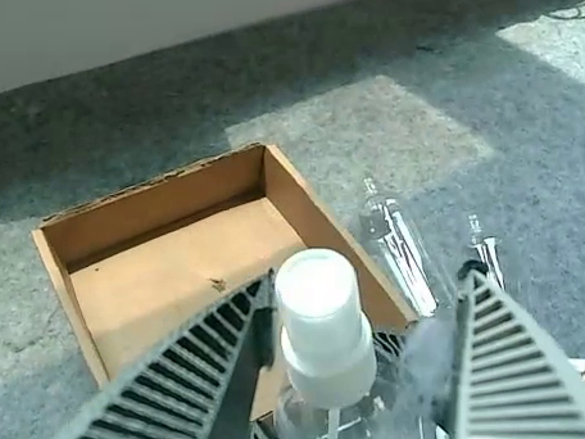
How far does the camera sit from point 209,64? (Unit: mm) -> 492 mm
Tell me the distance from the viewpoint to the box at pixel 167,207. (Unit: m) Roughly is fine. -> 0.37 m
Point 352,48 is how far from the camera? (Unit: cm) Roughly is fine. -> 53 cm
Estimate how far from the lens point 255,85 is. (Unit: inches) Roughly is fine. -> 19 in
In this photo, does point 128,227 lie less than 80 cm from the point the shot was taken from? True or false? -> true
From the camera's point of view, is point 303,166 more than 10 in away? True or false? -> true
